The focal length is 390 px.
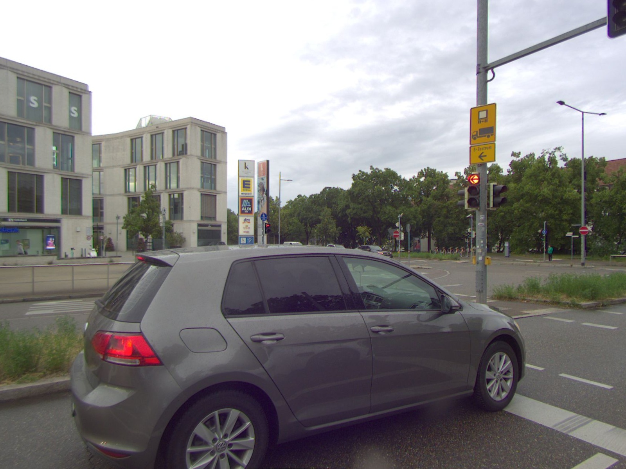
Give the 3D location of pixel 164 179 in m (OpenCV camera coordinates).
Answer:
(-19.58, -6.99, 50.03)

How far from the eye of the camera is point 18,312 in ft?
28.4

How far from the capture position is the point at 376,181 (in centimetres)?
6367

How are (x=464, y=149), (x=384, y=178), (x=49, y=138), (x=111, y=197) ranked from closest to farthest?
(x=464, y=149) → (x=49, y=138) → (x=111, y=197) → (x=384, y=178)

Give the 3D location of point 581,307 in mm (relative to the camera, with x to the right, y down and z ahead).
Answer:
(6539, 1723, 9753)

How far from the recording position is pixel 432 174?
76.1 metres

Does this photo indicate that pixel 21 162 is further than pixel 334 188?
No

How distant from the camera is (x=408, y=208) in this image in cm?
5863

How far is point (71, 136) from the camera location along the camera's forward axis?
3589 centimetres

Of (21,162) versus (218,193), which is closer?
(21,162)

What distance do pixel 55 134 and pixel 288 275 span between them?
40626 mm

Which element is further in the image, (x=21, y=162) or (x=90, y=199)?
(x=90, y=199)

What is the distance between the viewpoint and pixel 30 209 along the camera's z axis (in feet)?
108

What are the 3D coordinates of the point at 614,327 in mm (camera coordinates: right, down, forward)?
(5435, 1616, 7235)

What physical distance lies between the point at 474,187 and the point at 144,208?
47281 millimetres

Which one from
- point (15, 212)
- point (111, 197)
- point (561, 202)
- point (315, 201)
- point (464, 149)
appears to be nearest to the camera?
point (464, 149)

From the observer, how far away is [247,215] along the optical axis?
39.2 m

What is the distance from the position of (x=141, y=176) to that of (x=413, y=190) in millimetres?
40352

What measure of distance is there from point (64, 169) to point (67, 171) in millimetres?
299

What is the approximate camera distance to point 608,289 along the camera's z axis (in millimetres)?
11688

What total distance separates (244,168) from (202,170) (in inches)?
508

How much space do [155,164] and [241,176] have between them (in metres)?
18.1

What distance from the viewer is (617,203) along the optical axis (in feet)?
141
